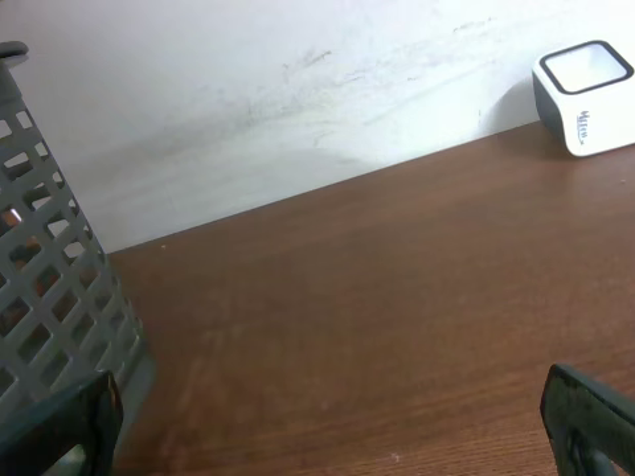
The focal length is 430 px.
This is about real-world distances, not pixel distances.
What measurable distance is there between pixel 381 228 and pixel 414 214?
0.040 metres

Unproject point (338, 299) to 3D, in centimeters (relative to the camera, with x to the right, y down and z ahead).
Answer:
(1.9, 5.7, 40.1)

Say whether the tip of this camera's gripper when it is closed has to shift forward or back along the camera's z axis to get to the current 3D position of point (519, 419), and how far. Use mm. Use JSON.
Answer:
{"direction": "forward", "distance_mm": 148}

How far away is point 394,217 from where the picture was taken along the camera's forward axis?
493mm

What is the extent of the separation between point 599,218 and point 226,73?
469mm

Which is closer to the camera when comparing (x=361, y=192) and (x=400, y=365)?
(x=400, y=365)

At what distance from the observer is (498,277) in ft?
1.145

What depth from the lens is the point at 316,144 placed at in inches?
24.21

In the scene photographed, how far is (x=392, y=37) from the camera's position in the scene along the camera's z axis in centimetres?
53.3

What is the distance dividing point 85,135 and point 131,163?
7.2 centimetres

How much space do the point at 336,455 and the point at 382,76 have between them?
0.460m

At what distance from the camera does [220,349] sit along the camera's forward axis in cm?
40.2

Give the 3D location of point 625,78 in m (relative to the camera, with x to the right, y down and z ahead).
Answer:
(0.315, -0.164, 0.423)

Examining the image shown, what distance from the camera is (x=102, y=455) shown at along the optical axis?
89 millimetres

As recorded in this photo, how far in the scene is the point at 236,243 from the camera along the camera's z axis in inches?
22.96

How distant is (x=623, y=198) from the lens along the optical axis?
37.2 cm

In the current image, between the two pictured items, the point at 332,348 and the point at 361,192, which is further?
the point at 361,192

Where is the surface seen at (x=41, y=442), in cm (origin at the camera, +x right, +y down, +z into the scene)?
(-4.5, 3.4, 7.2)

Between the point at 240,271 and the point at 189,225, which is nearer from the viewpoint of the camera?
the point at 240,271

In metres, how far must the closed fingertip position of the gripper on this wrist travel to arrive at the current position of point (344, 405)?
0.220

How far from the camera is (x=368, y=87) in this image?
1.865 ft

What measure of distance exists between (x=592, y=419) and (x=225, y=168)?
2.015 feet

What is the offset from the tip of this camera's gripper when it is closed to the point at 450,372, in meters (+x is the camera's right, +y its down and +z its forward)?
(0.088, 0.058, 0.194)

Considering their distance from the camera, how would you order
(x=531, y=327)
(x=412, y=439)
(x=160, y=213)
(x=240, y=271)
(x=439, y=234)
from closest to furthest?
(x=412, y=439) → (x=531, y=327) → (x=439, y=234) → (x=240, y=271) → (x=160, y=213)

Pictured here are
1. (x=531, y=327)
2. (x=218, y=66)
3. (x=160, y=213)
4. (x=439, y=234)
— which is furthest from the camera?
(x=160, y=213)

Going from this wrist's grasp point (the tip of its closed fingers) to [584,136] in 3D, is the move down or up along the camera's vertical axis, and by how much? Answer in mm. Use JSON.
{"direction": "up", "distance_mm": 141}

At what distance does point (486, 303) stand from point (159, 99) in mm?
504
